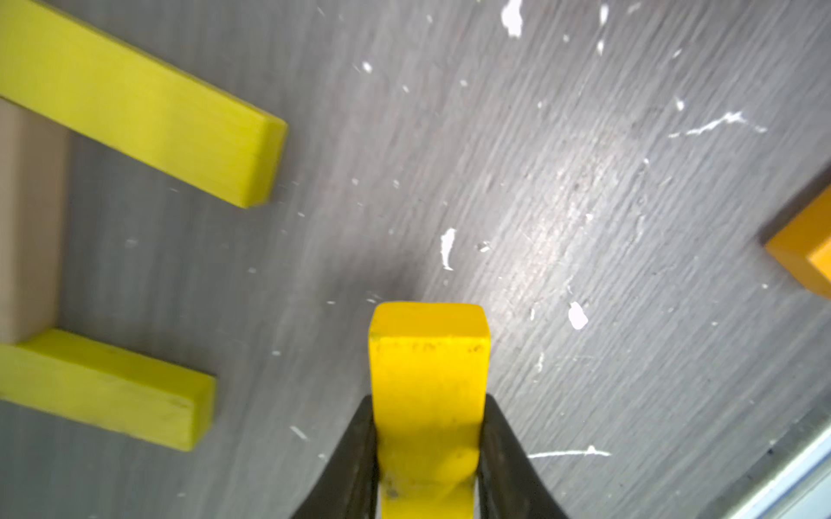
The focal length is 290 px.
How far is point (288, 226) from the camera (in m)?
0.111
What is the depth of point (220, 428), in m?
0.138
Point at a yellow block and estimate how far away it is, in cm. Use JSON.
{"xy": [220, 136], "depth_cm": 9.0}
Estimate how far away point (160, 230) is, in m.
0.112
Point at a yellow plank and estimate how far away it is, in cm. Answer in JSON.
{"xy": [428, 341], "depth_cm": 6.8}
